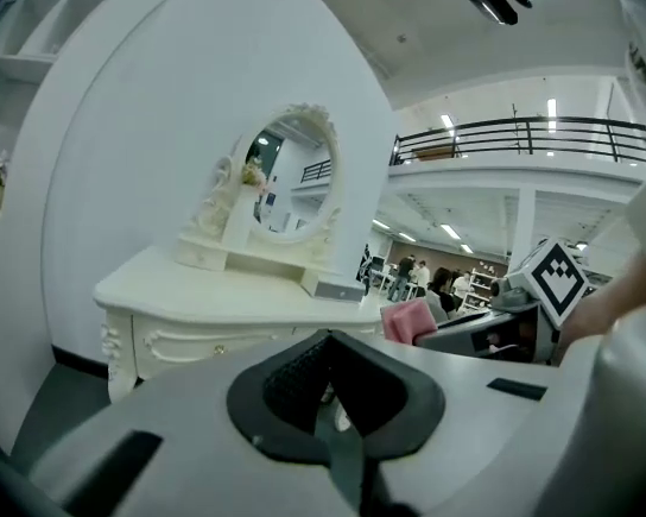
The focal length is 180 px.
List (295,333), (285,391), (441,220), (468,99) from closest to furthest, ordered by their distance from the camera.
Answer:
(285,391)
(295,333)
(468,99)
(441,220)

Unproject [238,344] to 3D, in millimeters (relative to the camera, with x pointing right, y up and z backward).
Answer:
(-205, -211, -397)

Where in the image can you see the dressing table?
(220,297)

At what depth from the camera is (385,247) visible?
5.290 m

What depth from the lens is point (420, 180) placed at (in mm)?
2526

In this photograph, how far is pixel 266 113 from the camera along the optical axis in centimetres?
62.2

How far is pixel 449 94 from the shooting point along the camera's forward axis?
2317 millimetres

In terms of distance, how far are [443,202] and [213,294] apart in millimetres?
3777

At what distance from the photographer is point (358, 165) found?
93.8cm

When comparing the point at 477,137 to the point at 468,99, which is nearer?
the point at 477,137

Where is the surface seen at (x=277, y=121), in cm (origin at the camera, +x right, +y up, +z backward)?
(-21.2, 61.7, -66.9)

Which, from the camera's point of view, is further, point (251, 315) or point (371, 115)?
point (371, 115)

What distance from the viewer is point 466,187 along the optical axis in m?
1.938

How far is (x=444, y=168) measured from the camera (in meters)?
2.126

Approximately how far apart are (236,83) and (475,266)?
7.007 meters

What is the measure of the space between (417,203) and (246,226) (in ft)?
12.547

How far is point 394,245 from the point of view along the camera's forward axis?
17.694 feet

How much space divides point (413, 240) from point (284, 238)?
17.729ft
